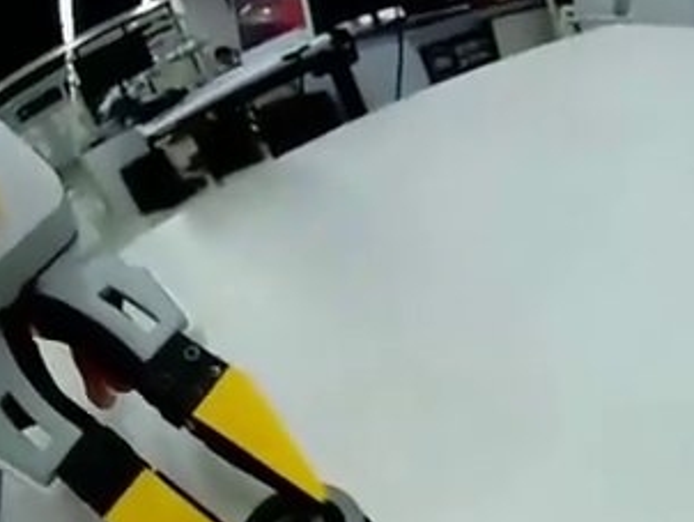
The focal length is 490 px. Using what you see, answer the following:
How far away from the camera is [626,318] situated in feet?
0.587

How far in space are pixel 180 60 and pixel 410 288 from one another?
158.32 inches

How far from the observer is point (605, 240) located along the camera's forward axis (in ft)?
0.746

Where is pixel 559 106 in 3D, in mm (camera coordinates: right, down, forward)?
(201, -150, 416)

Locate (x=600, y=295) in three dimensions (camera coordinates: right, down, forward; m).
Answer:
(0.113, 0.013, 0.196)

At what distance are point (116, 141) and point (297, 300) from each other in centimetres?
288.1

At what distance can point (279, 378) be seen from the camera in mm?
225

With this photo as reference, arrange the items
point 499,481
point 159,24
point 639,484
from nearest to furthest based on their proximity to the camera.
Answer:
point 639,484, point 499,481, point 159,24

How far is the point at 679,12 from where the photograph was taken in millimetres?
1289

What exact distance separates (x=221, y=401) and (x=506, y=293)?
142 mm

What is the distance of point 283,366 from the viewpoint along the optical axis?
9.13 inches

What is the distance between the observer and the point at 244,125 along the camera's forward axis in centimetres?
259.7

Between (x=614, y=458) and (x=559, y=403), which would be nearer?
(x=614, y=458)

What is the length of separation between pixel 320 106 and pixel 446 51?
0.637 m

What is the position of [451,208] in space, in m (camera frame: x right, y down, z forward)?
(0.068, -0.035, 0.312)

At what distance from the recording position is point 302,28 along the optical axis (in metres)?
0.557

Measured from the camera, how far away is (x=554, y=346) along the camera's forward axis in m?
0.182

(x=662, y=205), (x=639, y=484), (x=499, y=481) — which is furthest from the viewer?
(x=662, y=205)

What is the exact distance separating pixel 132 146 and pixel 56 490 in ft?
9.476

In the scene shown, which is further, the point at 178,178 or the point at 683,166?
the point at 178,178

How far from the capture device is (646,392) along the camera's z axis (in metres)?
0.146

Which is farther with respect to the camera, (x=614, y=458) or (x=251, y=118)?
(x=251, y=118)

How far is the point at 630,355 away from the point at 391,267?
0.143 m
